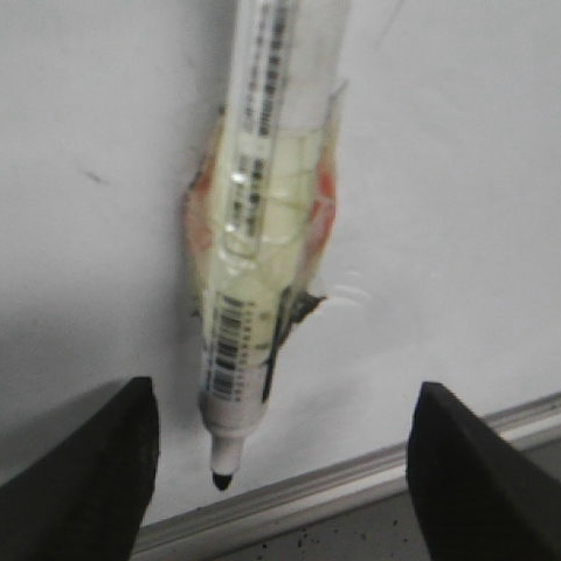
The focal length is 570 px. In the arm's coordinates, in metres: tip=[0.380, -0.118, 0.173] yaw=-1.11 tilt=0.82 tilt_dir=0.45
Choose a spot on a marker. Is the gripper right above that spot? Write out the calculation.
Marker: at (255, 233)
Going straight down, the gripper lands at: (277, 455)
Error right in the image ≈ -0.008 m
Error up in the image ≈ 0.023 m
Image right, in the arm's axes = (cos(yaw), sin(yaw)) = (cos(-1.11), sin(-1.11)) = (0.445, -0.896)
Image up, in the arm's axes = (-sin(yaw), cos(yaw)) = (0.896, 0.445)
Move = error right × image right + error up × image up = -0.008 × (0.445, -0.896) + 0.023 × (0.896, 0.445) = (0.017, 0.017) m
Goal = tip + move = (0.380, -0.118) + (0.017, 0.017) = (0.397, -0.101) m
Length of the move = √(0.017² + 0.017²) = 0.024 m
Lined up (within 0.02 m)? 0.024 ≥ 0.02, so no
